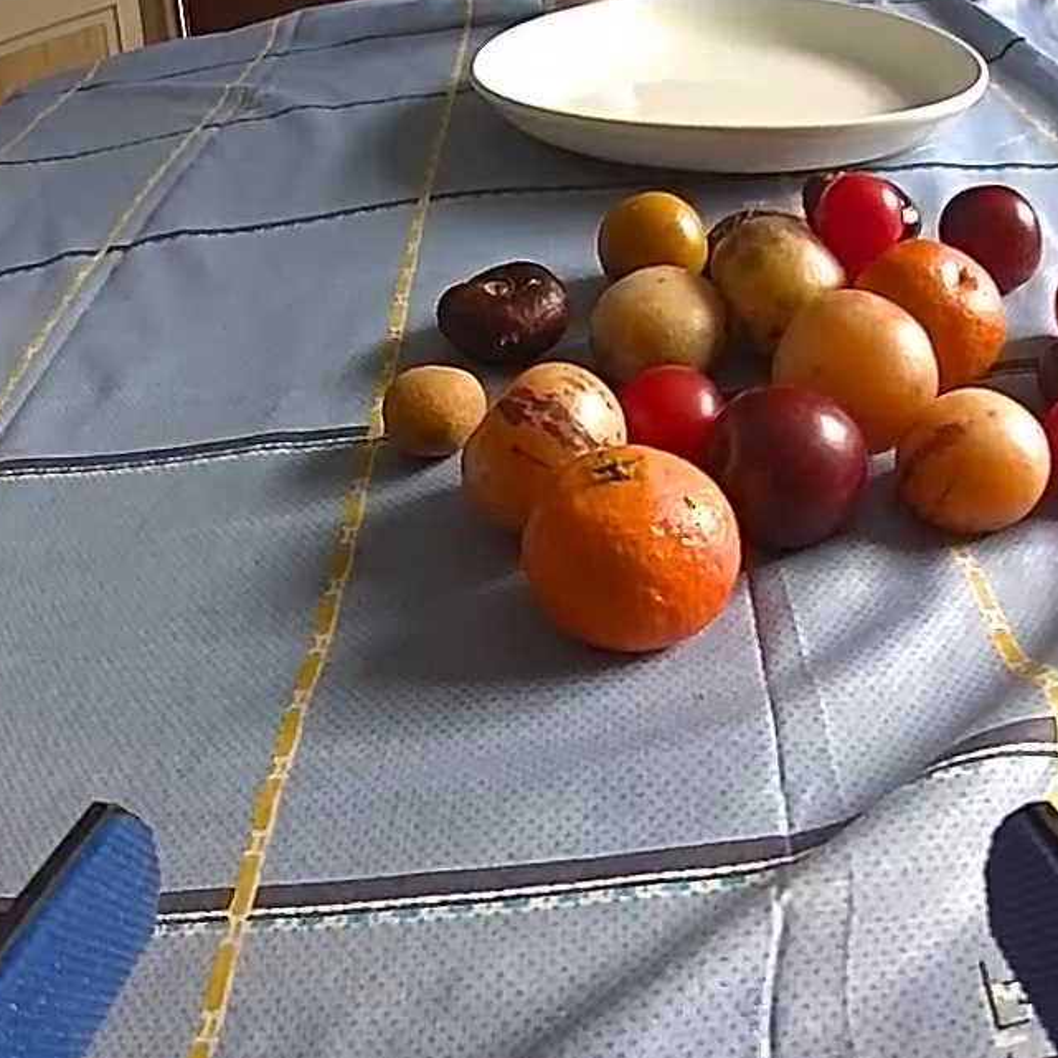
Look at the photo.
Q: If the large orange at (632, 537) and the small yellow fruit at (431, 410) traded places in a tray, with the small yellow fruit at (431, 410) moving to where the large orange at (632, 537) is, which way in the image would the small yellow fruit at (431, 410) move, right or left?
A: right
Q: If the arm picks up objects in order from the right of the image to the left, which does it grab first, the small yellow fruit at (431, 410) or the large orange at (632, 537)?
A: the large orange
